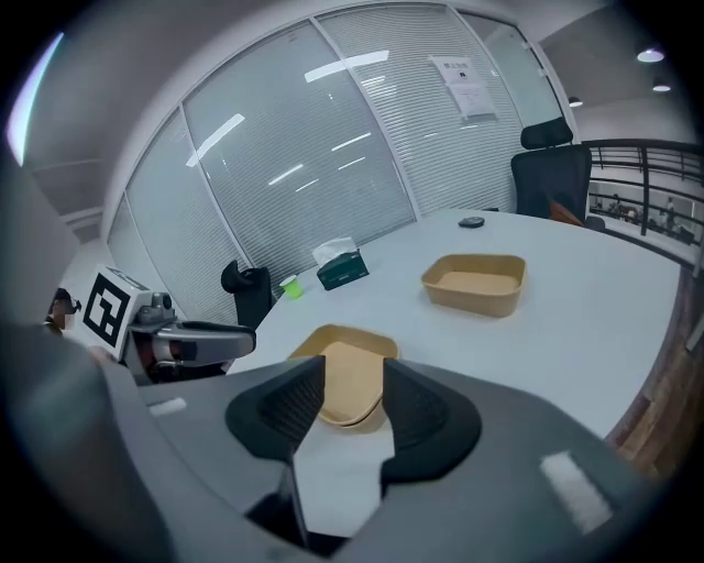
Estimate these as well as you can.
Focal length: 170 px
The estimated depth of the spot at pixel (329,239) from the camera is 37.8 inches.
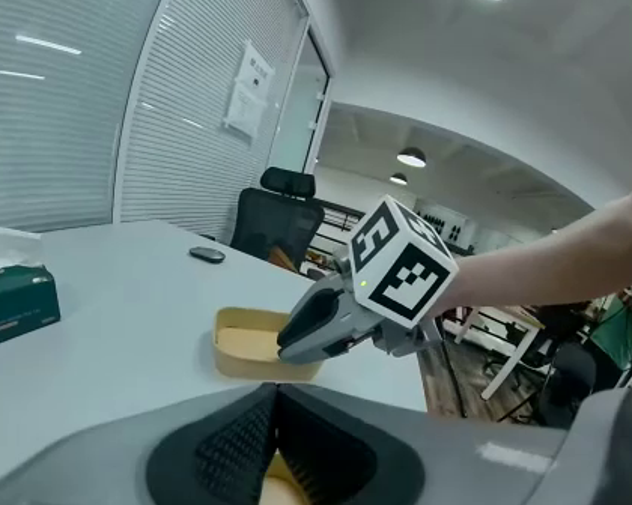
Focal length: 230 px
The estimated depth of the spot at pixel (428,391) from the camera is 57.7 inches.
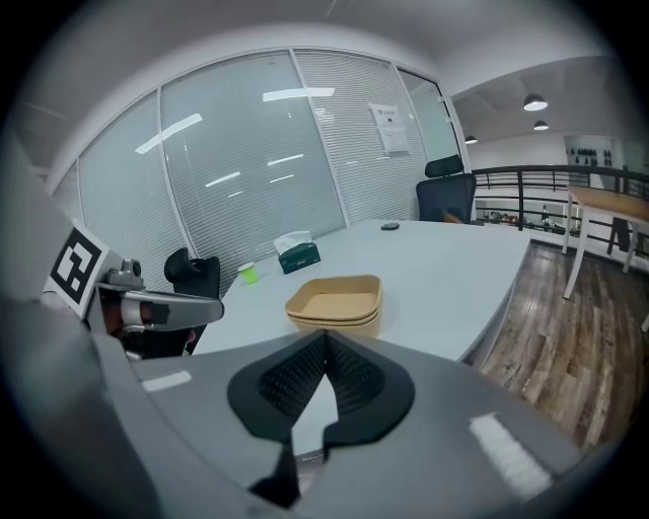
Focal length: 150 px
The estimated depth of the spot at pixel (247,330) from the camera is 12.5 inches.
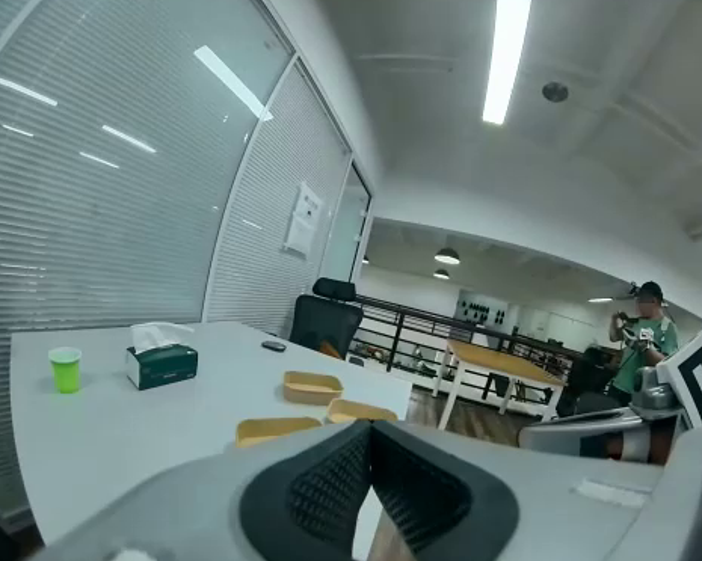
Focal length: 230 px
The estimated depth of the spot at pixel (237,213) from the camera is 44.0 inches.
